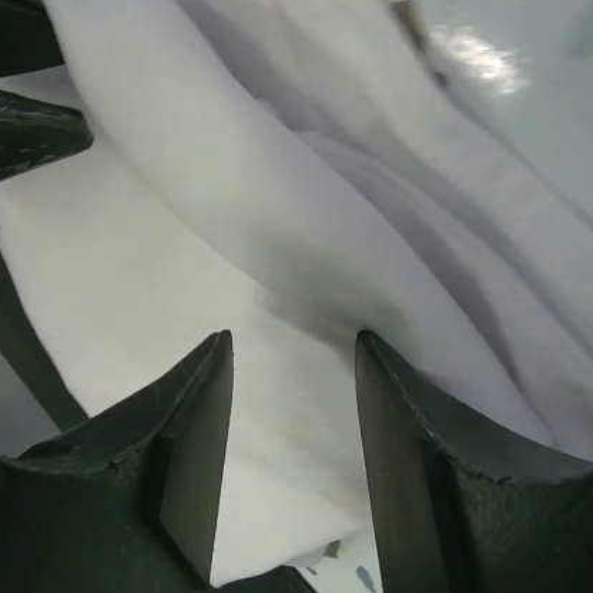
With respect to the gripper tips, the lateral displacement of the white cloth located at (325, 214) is 8 millimeters right.
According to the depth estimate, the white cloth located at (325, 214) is 132 millimeters from the camera.
